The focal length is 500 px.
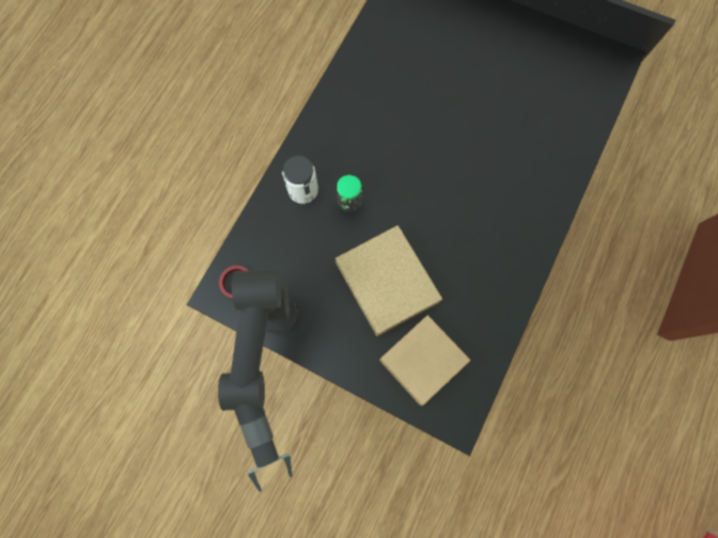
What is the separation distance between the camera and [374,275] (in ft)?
4.433

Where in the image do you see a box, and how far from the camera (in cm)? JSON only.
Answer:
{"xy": [424, 360], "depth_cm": 129.2}

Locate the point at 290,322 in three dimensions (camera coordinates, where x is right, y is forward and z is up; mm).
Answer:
(-186, 1341, -145)

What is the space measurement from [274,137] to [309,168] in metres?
1.050

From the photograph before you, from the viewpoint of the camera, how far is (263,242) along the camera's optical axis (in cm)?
143.3

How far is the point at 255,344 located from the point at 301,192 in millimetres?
471

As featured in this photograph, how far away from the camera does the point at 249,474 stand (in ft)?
3.769

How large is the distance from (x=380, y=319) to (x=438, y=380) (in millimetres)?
211

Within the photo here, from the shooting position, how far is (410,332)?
4.294ft

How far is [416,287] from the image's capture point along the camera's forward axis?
1344mm

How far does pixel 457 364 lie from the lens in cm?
129.0

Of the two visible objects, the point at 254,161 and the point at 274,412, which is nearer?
the point at 274,412

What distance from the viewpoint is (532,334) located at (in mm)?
2082

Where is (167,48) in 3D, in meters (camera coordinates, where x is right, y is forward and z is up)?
(-0.939, 2.409, 1.079)

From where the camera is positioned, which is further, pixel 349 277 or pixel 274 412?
pixel 274 412

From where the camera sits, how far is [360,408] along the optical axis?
2.003 meters

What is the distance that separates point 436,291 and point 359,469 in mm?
959

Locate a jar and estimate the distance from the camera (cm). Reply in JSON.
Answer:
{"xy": [349, 193], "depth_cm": 135.1}

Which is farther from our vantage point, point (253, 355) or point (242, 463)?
point (242, 463)
